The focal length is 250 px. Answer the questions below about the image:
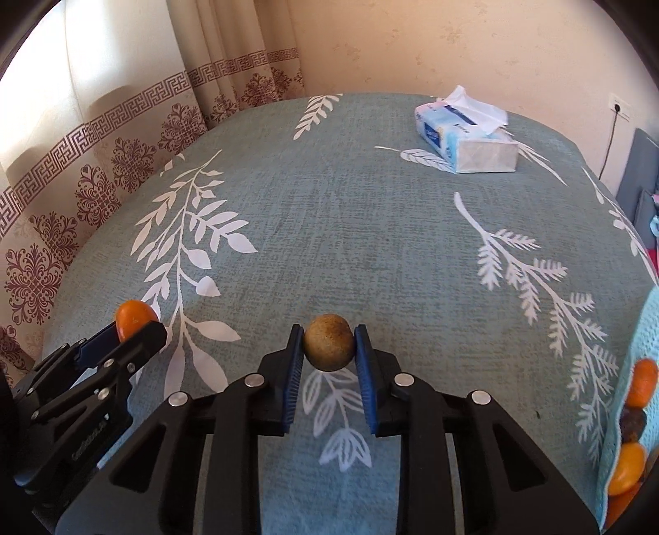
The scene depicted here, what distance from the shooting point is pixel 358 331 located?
0.378 feet

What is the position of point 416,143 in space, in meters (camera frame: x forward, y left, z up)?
(0.291, -0.119, 0.168)

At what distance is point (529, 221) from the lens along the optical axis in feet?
0.598

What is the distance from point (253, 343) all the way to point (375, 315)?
0.266ft

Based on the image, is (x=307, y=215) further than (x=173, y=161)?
No

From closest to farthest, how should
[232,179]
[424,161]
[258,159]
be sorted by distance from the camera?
1. [424,161]
2. [232,179]
3. [258,159]

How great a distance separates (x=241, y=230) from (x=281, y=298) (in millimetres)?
92

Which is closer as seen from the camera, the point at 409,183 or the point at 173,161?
the point at 409,183

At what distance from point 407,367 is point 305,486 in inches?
3.51

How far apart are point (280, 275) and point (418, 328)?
10.6cm

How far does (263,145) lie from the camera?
0.351m

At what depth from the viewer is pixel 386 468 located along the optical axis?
0.098 metres

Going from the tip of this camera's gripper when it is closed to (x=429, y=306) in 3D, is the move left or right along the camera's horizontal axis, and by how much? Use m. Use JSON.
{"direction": "right", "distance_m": 0.066}

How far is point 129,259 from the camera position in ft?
0.767

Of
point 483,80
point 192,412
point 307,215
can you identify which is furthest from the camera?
point 483,80

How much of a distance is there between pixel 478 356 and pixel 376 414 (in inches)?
3.87

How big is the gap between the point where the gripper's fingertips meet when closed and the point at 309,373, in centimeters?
2.9

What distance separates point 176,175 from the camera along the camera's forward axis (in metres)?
0.337

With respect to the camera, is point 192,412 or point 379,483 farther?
point 379,483

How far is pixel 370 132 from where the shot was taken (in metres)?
0.322

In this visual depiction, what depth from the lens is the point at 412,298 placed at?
16.0cm

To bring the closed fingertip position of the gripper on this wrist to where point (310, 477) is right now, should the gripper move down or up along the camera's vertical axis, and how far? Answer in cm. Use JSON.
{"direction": "down", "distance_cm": 7.3}

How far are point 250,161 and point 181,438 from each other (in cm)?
34.5

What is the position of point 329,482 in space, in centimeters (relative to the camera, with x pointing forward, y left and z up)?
(9.8, -0.2, -11.1)

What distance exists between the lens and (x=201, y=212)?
26.3 cm

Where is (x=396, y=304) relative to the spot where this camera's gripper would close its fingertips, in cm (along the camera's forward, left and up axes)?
(3.0, -4.4, 1.4)

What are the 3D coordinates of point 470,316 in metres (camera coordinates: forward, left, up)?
(0.144, -0.093, -0.030)
